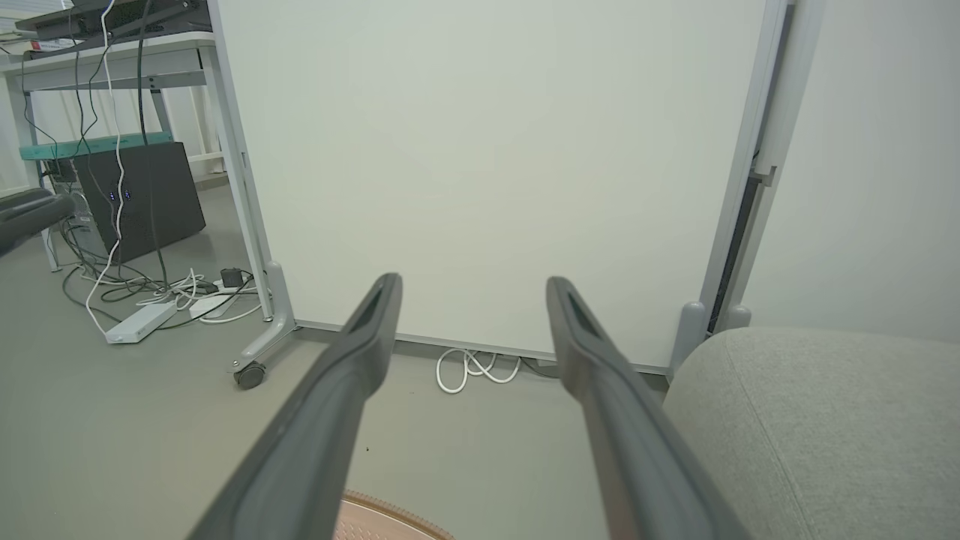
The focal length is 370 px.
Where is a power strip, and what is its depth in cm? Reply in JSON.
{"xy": [141, 323], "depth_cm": 107.0}
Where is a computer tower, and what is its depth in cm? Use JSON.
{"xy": [139, 198], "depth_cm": 157.5}
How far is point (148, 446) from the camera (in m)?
0.709
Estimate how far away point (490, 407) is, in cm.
80.4
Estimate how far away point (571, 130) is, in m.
0.645
